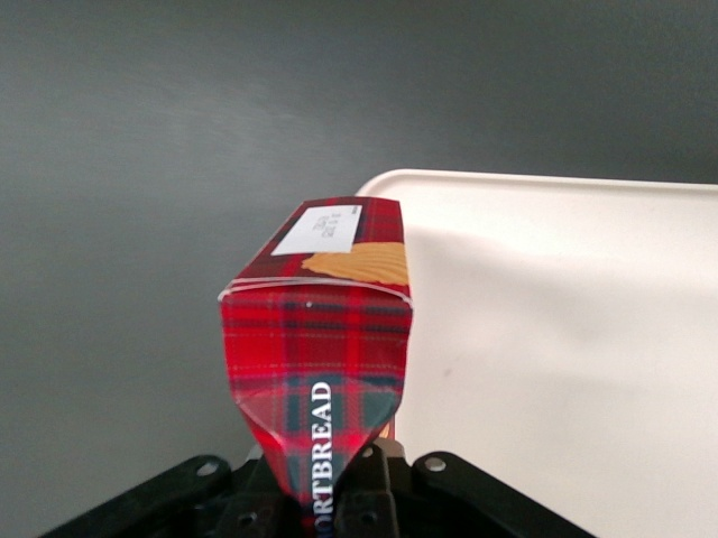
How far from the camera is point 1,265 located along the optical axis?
0.292 metres

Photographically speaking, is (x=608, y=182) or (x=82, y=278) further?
(x=82, y=278)

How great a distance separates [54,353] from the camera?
297mm

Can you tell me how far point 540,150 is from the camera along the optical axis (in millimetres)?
258

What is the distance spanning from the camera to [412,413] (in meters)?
0.279

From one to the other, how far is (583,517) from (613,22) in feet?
0.994

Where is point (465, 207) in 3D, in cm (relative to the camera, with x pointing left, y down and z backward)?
(-6.2, -4.0, -26.1)

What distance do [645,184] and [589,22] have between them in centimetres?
9.8

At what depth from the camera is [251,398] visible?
0.096 metres

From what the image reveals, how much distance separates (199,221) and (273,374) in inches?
8.26

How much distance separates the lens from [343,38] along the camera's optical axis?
257 mm

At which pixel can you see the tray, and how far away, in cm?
(561,337), 26.7 cm

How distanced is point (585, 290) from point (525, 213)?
60 millimetres

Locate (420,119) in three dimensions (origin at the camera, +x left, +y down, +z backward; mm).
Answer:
(-35, -93, -261)

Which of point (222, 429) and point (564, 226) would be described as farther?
point (222, 429)

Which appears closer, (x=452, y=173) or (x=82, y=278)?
(x=452, y=173)

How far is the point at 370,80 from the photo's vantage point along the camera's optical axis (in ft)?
0.851

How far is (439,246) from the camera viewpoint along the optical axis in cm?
26.4
